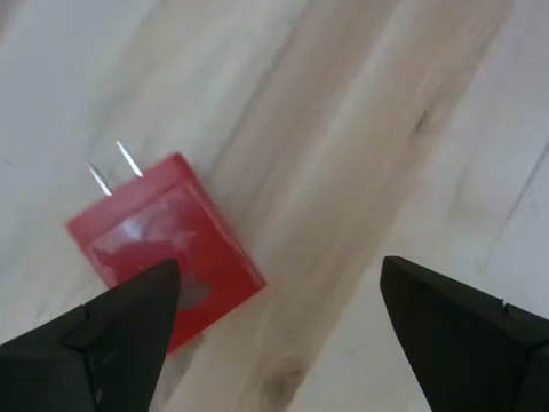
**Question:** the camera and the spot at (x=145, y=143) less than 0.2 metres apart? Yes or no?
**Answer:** Yes

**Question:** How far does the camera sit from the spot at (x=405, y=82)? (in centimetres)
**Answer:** 16.4

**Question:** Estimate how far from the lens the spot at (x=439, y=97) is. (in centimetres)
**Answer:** 16.6

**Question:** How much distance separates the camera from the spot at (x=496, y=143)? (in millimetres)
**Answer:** 169

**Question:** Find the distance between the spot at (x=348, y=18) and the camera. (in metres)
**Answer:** 0.162

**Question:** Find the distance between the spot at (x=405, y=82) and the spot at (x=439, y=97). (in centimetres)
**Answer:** 1.7

